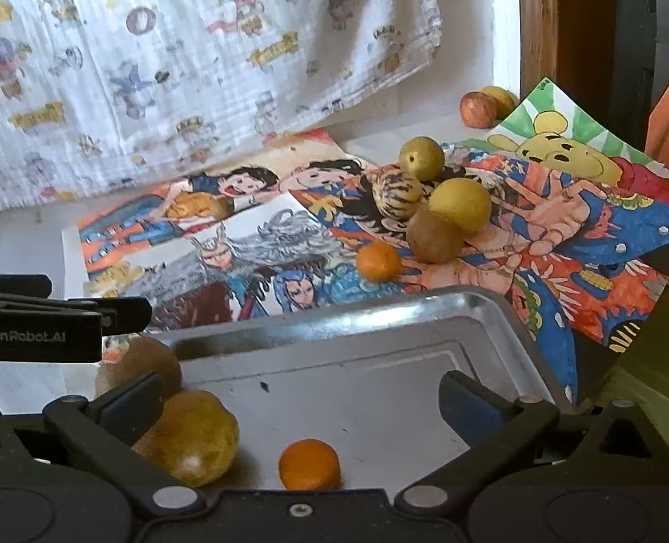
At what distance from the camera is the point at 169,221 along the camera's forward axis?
48.0 cm

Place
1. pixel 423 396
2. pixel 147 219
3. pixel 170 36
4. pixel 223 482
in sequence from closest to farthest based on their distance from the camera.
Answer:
pixel 223 482 < pixel 423 396 < pixel 170 36 < pixel 147 219

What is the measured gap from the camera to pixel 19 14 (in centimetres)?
32.4

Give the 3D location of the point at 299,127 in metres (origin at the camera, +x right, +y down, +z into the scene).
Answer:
(-0.047, -0.202, 0.575)

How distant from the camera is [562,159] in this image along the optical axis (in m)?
0.541

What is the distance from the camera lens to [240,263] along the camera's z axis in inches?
15.77

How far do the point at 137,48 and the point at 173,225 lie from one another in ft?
0.728

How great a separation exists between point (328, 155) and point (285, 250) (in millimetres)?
234

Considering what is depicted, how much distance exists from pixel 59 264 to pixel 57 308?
354mm

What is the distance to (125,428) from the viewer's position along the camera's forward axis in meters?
0.095

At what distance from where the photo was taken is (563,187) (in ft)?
1.388

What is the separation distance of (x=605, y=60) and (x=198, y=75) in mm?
735

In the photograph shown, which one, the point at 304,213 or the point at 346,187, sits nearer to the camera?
the point at 304,213

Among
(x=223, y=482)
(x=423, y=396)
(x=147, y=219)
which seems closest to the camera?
(x=223, y=482)

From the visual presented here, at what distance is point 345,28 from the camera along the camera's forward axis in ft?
1.743

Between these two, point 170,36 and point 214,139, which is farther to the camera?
point 214,139

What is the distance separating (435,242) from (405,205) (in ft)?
0.253

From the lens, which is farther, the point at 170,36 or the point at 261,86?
the point at 261,86

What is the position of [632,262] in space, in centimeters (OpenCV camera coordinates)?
(27.6, -0.8, 32.5)

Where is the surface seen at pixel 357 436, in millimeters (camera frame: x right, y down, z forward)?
(15, 99, 244)

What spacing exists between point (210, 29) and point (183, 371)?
0.395m

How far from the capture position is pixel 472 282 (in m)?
0.351

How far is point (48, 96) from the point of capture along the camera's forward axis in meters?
0.393
